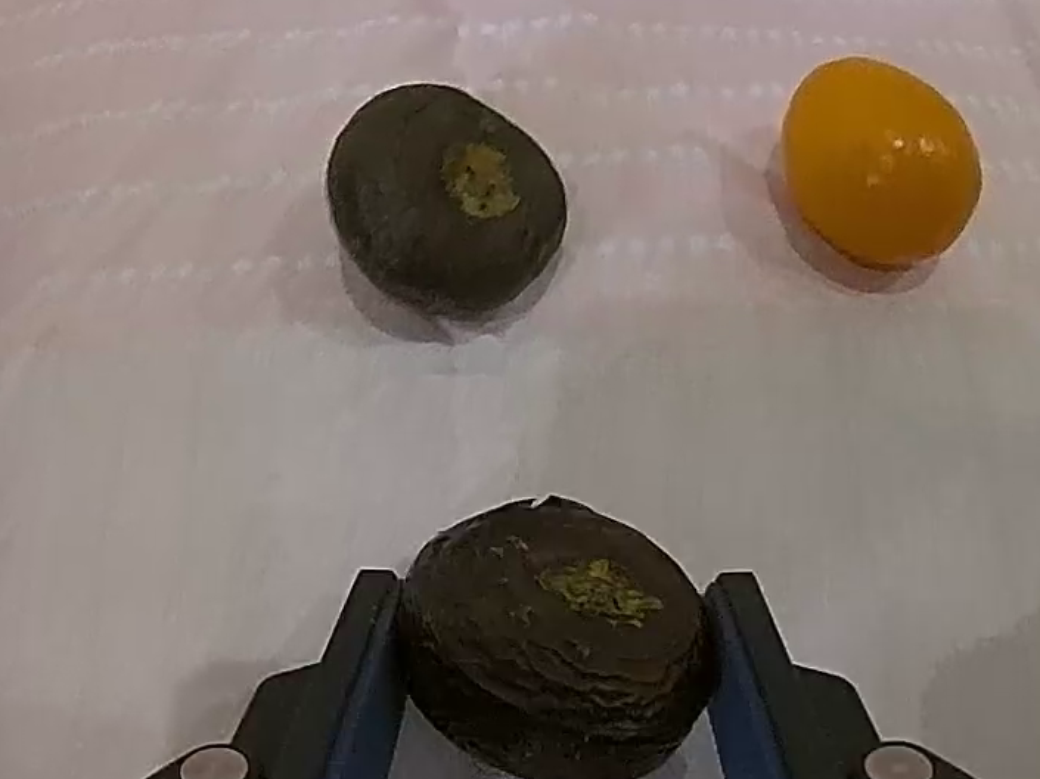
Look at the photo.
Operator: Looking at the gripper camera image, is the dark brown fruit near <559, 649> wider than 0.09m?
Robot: Nope
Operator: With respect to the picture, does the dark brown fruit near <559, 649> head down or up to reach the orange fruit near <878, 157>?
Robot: Up
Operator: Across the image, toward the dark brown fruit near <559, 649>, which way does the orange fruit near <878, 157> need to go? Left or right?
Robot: Left
